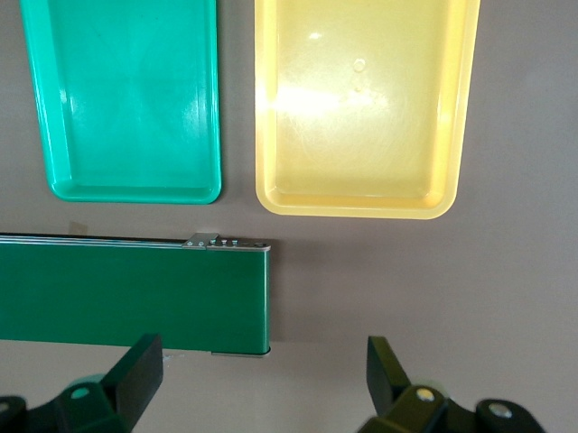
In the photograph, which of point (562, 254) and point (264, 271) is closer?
point (264, 271)

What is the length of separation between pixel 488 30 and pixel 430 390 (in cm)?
47.8

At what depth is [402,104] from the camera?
45.7cm

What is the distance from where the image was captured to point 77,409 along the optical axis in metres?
0.098

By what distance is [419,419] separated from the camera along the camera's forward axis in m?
0.094

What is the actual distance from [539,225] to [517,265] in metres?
0.063

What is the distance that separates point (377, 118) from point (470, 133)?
12.3 centimetres

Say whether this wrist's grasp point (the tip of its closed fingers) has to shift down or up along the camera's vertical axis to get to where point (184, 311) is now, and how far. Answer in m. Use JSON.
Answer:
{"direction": "down", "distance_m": 0.068}

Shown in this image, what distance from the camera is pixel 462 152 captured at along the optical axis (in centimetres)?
46.6

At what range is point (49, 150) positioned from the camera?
19.16 inches

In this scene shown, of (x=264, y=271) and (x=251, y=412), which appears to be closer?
(x=264, y=271)

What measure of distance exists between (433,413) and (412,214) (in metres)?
0.395

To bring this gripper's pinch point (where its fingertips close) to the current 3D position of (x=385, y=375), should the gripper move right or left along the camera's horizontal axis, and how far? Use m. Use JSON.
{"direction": "right", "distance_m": 0.043}

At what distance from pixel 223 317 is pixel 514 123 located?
46.4cm

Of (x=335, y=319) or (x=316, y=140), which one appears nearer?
(x=316, y=140)

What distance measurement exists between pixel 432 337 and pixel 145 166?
0.499 meters

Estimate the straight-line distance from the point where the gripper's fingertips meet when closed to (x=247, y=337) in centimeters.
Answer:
33.5

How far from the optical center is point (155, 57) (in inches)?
18.37

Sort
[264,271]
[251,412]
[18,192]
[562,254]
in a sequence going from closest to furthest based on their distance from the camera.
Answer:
1. [264,271]
2. [562,254]
3. [18,192]
4. [251,412]

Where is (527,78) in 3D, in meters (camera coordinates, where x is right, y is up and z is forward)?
(0.300, 0.178, 0.439)

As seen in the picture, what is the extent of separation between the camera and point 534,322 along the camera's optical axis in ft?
1.688

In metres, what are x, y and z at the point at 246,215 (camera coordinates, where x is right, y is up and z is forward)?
(-0.066, 0.004, 0.509)

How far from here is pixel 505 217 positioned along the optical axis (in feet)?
1.581

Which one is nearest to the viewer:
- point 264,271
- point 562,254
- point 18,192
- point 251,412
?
point 264,271

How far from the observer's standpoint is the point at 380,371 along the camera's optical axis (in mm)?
125

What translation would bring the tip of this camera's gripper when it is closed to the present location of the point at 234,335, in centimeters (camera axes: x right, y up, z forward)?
(-6.7, -10.1, 31.5)

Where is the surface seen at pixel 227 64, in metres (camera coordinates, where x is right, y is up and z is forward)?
(-0.085, 0.204, 0.462)
